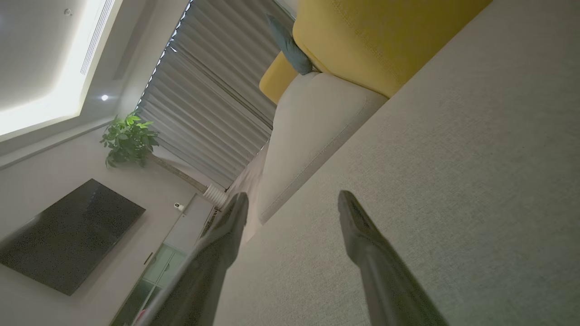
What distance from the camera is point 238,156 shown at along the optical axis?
4182 mm

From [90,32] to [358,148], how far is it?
3567 mm

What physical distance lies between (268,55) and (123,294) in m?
3.571

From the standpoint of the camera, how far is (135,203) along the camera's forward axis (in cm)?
282.8

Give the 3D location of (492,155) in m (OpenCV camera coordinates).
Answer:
(0.173, -0.022, 0.184)

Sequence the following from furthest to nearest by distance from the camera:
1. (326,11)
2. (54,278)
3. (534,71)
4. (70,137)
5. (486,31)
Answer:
(70,137), (54,278), (326,11), (486,31), (534,71)

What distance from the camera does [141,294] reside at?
2.076 m

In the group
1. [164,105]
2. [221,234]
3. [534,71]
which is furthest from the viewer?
[164,105]

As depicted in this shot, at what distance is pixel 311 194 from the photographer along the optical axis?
16.36 inches

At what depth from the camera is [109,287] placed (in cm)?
211.9

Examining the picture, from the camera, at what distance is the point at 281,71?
8.636 feet

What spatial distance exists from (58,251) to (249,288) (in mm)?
2612

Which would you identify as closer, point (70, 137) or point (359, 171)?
point (359, 171)

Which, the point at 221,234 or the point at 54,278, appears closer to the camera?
the point at 221,234

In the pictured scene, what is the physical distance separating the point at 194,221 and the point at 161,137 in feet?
6.560

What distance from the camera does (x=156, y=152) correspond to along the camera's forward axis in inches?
147.68

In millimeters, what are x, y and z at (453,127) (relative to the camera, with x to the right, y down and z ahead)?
(176, -58, 236)

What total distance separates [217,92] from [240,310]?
3857mm

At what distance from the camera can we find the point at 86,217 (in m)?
2.325

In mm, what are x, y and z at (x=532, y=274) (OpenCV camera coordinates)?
(148, 57, 128)

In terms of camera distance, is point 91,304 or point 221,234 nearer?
point 221,234

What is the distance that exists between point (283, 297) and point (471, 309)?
0.715ft

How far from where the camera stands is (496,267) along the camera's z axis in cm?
14.4
